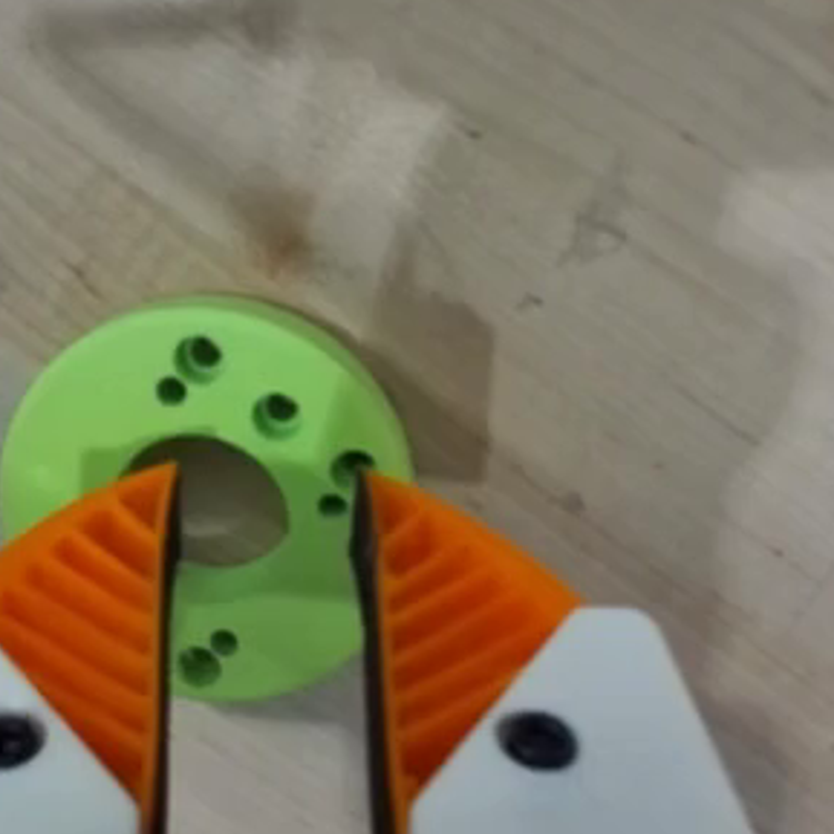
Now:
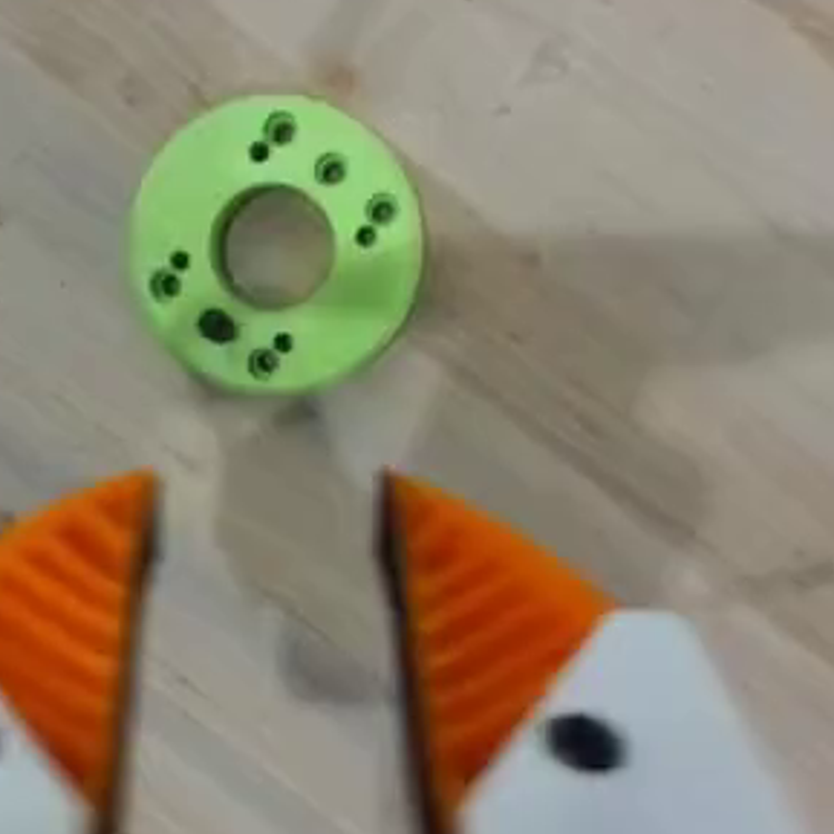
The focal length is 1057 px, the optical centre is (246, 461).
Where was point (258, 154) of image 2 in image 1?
[171, 393]
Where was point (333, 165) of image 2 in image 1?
[279, 407]
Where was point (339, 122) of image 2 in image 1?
[284, 342]
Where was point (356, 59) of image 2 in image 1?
[312, 226]
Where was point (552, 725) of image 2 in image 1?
on the gripper
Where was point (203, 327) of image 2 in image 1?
hidden
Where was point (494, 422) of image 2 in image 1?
hidden
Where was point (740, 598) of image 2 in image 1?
out of view
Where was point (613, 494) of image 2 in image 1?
hidden
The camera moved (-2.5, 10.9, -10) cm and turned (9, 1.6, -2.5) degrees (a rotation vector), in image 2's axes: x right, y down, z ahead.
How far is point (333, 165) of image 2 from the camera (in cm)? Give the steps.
Match in image 1: (279, 407)
Lens distortion: small
Without the rotation = (279, 407) rotated by (-9, -1.6, 2.5) degrees = (248, 574)
Disparity in y = 574 - 165 = 409 px
Pixels from centre = 574 - 461 = 113 px
Depth = (focal length × move down - pixels from centre × move ahead) / disparity = (1057 × 10.9 - 113 × (-10)) / 409 = (11521.3 - (-1130)) / 409 = 12651.3 / 409 = 30.9 cm
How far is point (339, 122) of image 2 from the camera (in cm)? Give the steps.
Match in image 1: (284, 342)
Lens distortion: small
Without the rotation = (284, 342) rotated by (-9, -1.6, 2.5) degrees = (256, 510)
Disparity in y = 510 - 122 = 388 px
Pixels from centre = 510 - 461 = 49 px
Depth = (focal length × move down - pixels from centre × move ahead) / disparity = (1057 × 10.9 - 49 × (-10)) / 388 = (11521.3 - (-490)) / 388 = 12011.3 / 388 = 31.0 cm
